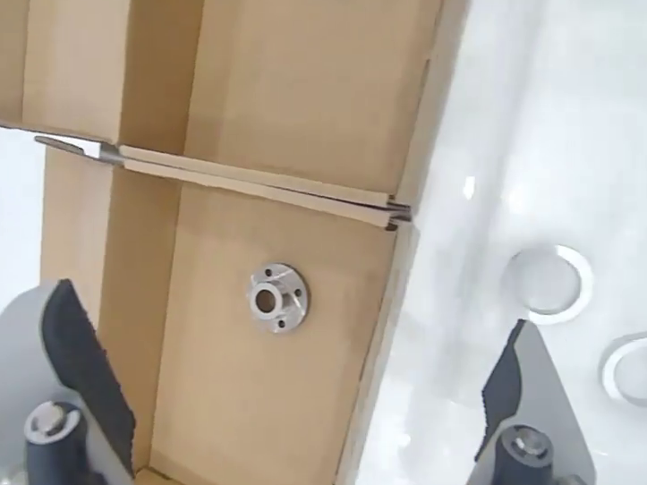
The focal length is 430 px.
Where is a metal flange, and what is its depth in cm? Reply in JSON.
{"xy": [276, 300], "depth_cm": 32.9}
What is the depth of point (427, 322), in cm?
30.4
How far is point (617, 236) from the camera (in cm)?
24.7
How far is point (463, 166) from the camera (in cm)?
27.9
